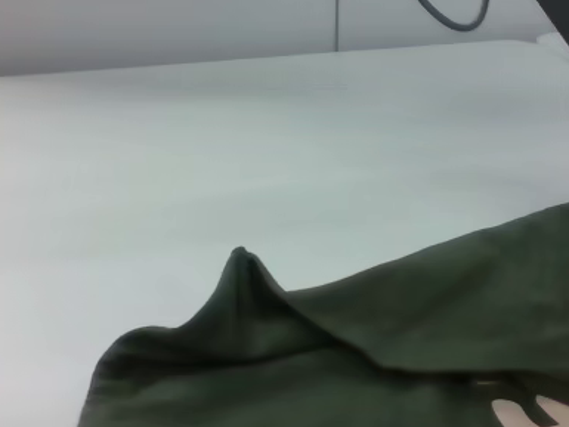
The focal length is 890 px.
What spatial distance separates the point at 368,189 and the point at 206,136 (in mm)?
151

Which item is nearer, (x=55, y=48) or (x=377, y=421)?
(x=377, y=421)

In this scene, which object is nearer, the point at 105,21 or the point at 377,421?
the point at 377,421

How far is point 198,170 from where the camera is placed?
0.622 meters

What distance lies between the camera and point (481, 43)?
90.0cm

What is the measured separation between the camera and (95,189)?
0.595m

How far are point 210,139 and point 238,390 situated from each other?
1.021ft

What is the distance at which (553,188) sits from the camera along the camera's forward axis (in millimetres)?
592

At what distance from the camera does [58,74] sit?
0.818m

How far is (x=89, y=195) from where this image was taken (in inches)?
23.07

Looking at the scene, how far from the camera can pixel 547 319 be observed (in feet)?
1.419

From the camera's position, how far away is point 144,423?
37.1 centimetres

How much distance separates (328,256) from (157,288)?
100 mm

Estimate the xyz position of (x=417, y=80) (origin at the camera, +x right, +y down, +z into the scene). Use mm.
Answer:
(118, -118, 798)

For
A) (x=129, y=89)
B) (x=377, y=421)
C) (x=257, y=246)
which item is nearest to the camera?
(x=377, y=421)

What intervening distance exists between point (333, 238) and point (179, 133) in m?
0.205

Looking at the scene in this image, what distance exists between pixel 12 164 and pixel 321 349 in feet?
1.021

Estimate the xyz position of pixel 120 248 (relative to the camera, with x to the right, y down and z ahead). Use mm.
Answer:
(-95, 21, 521)

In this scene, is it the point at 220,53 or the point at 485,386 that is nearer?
the point at 485,386

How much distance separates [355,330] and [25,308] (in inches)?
6.80

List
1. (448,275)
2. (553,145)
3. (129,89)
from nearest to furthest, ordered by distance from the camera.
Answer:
(448,275), (553,145), (129,89)

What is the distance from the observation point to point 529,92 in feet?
2.511

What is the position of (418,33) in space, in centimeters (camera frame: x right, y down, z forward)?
(13.4, -17.9, 89.6)
